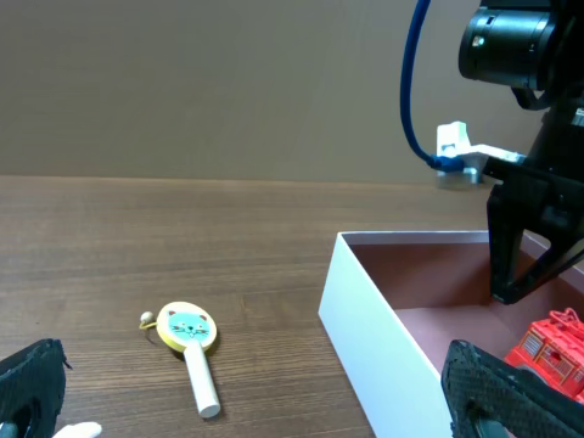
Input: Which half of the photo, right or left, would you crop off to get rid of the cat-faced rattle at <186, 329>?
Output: left
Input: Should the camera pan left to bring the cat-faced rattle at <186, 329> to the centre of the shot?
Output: yes
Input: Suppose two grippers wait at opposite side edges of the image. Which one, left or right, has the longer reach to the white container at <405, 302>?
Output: left
